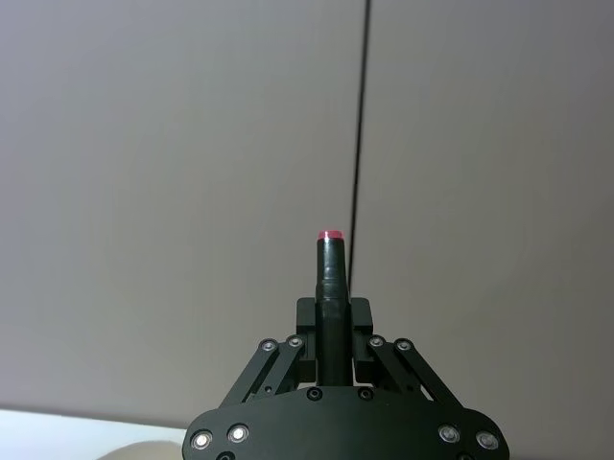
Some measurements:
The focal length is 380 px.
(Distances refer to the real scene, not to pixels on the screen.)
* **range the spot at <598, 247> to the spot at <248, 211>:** 284 mm
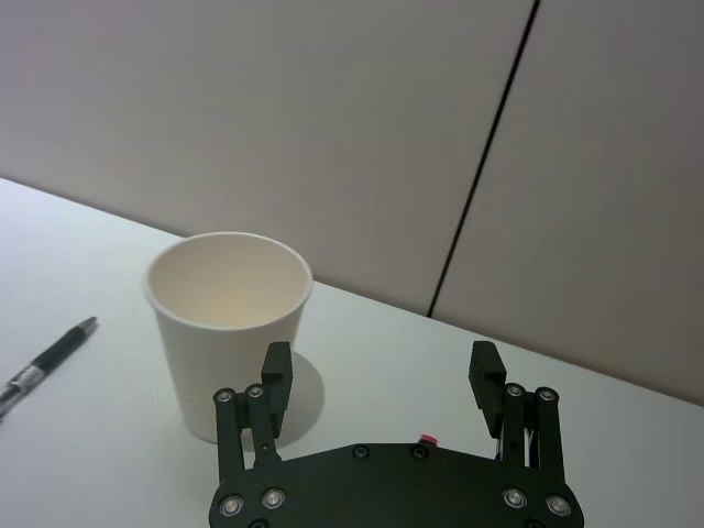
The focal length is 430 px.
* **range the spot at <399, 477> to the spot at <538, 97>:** 274 mm
